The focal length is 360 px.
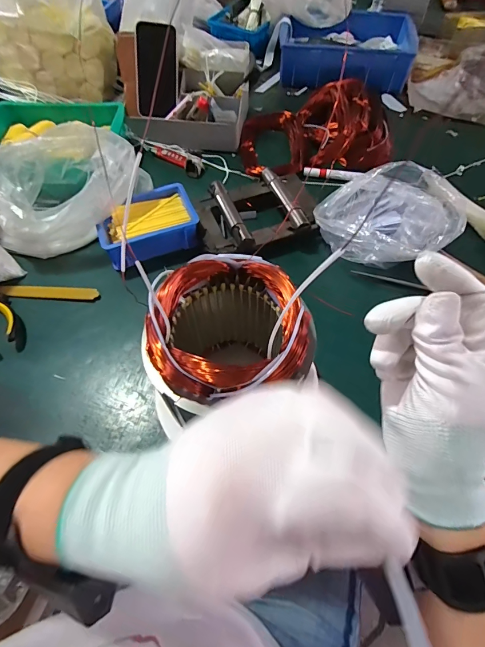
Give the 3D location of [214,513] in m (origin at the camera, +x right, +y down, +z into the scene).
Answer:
(-0.011, 0.072, 0.136)

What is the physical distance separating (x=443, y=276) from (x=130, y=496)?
202mm

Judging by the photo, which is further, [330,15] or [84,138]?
[330,15]

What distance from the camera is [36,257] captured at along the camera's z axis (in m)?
0.57

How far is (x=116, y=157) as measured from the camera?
1.685ft

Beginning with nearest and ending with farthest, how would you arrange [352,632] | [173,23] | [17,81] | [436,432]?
[436,432], [352,632], [173,23], [17,81]

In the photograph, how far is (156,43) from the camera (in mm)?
636

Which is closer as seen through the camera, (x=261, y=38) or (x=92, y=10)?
(x=92, y=10)

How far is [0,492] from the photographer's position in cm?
20.6

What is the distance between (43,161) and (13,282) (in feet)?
0.62

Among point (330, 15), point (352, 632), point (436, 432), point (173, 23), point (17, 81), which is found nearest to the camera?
point (436, 432)

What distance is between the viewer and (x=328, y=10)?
2.740 ft

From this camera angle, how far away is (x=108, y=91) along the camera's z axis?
739mm

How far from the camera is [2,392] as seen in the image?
0.46m

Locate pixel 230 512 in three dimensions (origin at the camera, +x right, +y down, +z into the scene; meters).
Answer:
(-0.005, 0.072, 0.137)

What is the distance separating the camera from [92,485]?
18.7cm

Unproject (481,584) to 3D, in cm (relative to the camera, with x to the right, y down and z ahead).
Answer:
(14.2, 15.5, 21.2)

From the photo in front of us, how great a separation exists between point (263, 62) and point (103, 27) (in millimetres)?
389

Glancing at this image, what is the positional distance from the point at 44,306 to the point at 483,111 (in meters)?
0.95

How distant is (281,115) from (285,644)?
846mm

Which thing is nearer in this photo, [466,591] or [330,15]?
[466,591]

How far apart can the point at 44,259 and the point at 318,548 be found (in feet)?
1.90

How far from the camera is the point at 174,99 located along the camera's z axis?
0.67 m
